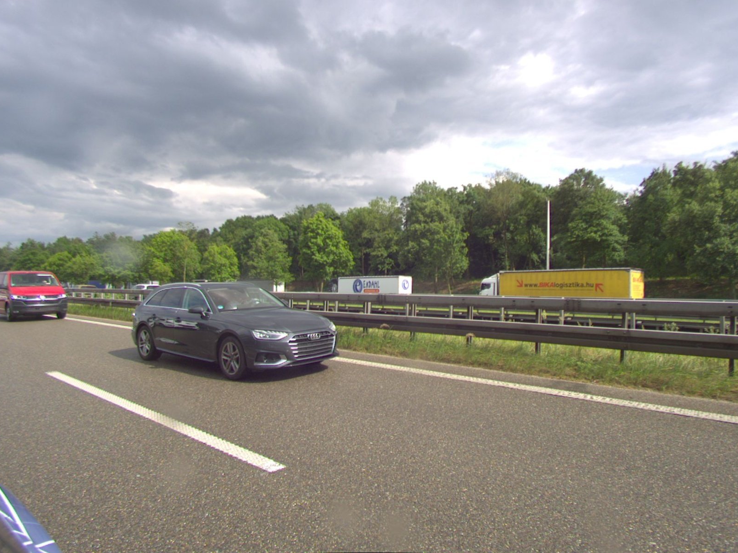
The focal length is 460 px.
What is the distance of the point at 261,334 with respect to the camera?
6926 mm

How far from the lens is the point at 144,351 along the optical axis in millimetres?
8756

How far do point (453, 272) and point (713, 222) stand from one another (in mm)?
21519

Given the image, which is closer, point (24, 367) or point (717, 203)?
point (24, 367)

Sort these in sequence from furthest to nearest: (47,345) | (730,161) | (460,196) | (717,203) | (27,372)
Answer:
(460,196) > (730,161) > (717,203) > (47,345) > (27,372)

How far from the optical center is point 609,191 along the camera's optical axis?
172 ft

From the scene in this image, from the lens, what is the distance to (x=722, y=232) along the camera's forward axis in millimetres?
38015

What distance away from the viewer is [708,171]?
47.1 meters

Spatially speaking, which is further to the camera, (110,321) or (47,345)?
(110,321)

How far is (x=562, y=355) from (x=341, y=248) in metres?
47.1

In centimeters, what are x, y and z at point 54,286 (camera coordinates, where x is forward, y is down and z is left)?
(1908, 42, 1297)

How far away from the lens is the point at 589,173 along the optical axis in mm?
58053

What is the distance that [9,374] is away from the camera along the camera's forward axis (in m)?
7.53

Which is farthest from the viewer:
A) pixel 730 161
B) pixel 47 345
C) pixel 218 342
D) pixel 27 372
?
pixel 730 161

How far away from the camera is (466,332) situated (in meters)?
8.34

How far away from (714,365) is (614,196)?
2059 inches

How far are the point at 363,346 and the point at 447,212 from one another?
196 ft

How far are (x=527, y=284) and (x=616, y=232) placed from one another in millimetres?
12762

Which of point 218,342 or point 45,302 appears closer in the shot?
point 218,342

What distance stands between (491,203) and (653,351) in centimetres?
6159

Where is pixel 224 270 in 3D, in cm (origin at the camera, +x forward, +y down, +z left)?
(7209, -89, 2252)

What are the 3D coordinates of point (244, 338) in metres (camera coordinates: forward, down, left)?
(6.77, 0.88, 1.82)

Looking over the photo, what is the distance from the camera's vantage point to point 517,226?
71609 millimetres
